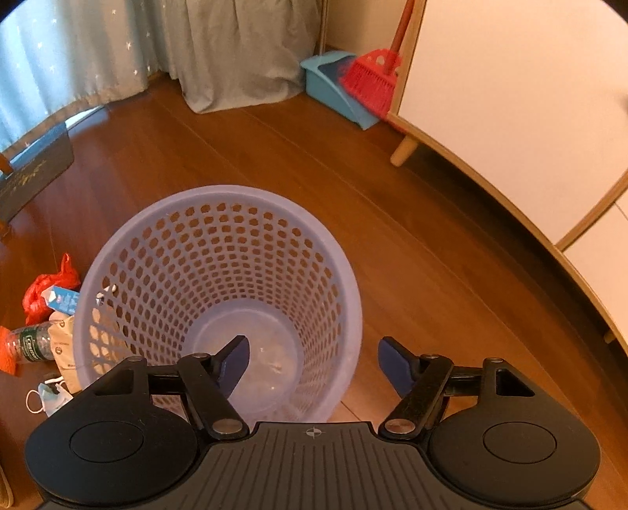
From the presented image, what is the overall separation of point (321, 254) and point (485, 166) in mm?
385

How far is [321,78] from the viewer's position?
2.164 feet

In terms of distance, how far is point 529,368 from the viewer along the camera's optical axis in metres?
0.450

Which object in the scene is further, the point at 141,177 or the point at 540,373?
the point at 141,177

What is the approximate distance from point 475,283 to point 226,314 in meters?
0.462

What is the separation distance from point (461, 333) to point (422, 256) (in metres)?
0.162

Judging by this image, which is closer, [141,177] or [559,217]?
[559,217]

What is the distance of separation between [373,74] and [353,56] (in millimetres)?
196

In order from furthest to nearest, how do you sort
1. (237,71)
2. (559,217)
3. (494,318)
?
(237,71), (494,318), (559,217)

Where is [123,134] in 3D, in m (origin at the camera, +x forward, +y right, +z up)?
(0.656, -0.498, 0.380)

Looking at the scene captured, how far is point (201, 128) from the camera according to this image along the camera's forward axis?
66.5 centimetres

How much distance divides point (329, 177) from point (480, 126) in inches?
12.79

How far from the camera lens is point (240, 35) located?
568mm

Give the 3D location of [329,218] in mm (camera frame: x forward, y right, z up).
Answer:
(565, 46, 104)

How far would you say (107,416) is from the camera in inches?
2.09

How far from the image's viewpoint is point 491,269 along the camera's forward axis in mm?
544

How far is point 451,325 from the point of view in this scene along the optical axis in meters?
0.491

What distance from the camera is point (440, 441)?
5.0 cm

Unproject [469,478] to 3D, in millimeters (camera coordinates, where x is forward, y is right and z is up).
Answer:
(38, 29, -36)

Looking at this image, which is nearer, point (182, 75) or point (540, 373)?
point (540, 373)

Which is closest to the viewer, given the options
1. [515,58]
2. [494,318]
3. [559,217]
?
[515,58]

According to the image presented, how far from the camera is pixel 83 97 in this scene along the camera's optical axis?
68.7 centimetres

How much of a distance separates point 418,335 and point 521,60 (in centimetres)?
48.5
